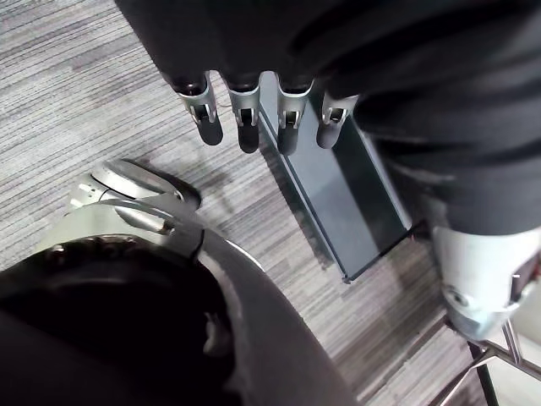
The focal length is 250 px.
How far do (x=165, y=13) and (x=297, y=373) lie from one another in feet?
0.406

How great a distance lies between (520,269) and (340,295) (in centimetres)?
72.1

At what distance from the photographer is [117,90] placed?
0.514m

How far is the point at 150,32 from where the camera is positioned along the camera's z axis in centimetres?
7.1

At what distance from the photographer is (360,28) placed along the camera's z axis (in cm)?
5.5

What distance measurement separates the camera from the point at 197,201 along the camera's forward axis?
585 mm

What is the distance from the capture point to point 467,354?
1027 millimetres

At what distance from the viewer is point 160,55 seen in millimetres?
80

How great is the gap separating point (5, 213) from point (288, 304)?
61.6 cm

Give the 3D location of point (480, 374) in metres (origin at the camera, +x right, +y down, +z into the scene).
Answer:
(0.896, 0.719, 1.126)

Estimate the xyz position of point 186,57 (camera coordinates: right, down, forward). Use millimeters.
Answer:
(-28, -48, 79)

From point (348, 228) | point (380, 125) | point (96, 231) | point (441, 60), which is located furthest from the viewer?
point (348, 228)

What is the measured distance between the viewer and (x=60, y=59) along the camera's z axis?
1.565 feet

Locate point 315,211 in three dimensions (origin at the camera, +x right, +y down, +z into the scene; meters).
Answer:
(0.085, -0.001, 0.577)

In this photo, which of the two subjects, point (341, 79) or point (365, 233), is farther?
point (365, 233)

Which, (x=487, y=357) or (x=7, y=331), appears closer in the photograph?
(x=7, y=331)

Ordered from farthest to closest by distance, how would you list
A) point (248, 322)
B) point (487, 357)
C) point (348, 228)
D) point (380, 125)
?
point (487, 357)
point (348, 228)
point (248, 322)
point (380, 125)

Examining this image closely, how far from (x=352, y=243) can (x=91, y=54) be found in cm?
67.6

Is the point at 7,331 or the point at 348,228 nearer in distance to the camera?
the point at 7,331

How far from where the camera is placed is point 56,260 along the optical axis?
0.111m

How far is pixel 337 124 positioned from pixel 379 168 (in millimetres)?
525

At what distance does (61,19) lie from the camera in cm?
47.0

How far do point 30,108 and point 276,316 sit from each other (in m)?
0.628
